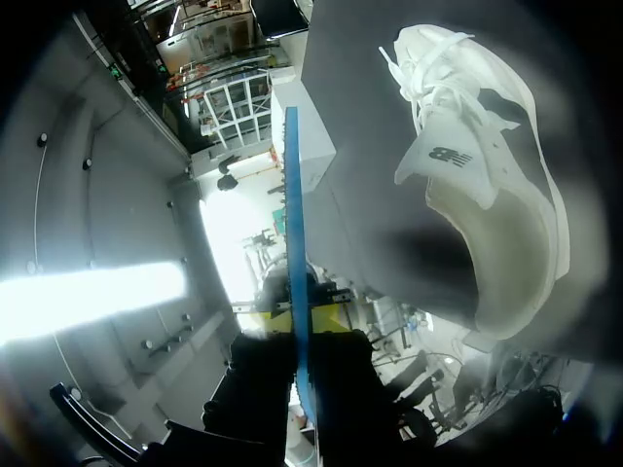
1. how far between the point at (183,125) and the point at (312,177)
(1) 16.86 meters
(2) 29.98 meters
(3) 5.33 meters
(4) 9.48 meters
(3)
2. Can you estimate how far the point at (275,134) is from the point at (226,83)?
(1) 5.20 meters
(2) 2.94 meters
(2)
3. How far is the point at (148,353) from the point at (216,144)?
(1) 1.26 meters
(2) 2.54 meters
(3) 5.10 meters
(3)
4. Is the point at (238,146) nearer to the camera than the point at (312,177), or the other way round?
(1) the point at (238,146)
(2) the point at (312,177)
(2)
